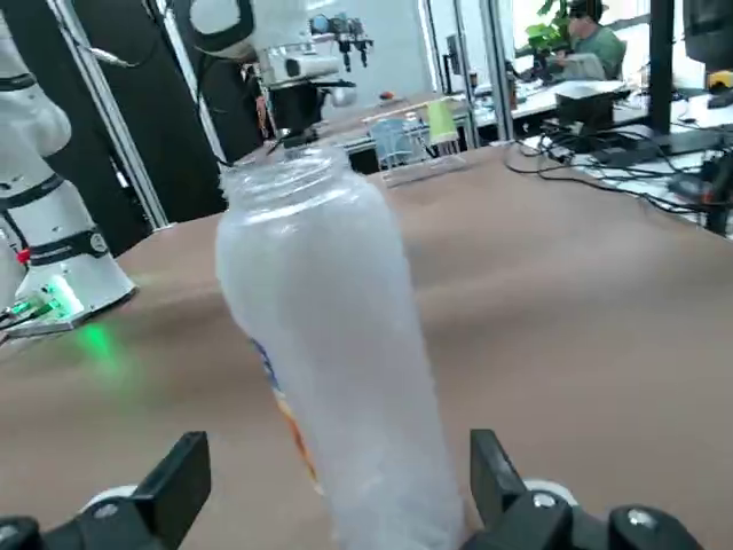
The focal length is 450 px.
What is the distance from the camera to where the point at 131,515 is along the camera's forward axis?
9.5cm

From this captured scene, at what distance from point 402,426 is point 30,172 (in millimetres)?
792

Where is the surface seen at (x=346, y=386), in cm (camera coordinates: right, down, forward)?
(-0.9, 4.8, 19.6)

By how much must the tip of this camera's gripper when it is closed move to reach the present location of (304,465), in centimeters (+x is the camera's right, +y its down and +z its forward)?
(-4.3, 9.7, 19.8)

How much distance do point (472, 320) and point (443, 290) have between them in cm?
8.6

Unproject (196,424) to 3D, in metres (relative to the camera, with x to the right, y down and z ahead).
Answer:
(-0.170, 0.146, 0.437)

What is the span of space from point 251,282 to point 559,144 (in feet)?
3.470

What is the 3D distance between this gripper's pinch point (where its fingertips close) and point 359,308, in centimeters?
5.1

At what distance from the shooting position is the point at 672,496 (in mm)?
261

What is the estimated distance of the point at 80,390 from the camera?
56.2 cm

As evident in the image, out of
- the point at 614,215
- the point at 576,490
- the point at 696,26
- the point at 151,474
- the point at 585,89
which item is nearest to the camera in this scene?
the point at 151,474

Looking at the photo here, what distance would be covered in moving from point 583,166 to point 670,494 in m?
0.778

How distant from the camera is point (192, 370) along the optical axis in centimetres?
53.5

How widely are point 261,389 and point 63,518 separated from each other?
0.629 ft

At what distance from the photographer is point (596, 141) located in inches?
37.24

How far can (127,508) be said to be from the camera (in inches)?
3.82

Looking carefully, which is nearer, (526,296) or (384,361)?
(384,361)

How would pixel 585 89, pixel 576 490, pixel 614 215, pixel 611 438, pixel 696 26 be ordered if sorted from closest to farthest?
pixel 576 490
pixel 611 438
pixel 614 215
pixel 696 26
pixel 585 89

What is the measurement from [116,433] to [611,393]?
470mm

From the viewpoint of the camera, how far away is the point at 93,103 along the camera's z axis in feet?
4.126

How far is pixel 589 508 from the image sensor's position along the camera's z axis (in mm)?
267

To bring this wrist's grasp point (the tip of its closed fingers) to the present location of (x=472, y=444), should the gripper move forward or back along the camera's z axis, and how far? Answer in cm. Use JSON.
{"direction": "back", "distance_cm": 2.2}

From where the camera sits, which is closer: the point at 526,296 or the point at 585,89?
the point at 526,296

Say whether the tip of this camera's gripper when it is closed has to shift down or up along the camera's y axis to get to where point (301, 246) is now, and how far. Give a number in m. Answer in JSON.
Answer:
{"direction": "up", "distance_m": 0.066}

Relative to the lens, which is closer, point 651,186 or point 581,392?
point 581,392

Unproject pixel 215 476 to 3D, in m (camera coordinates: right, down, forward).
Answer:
(-0.127, 0.166, 0.367)

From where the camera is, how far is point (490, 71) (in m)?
1.269
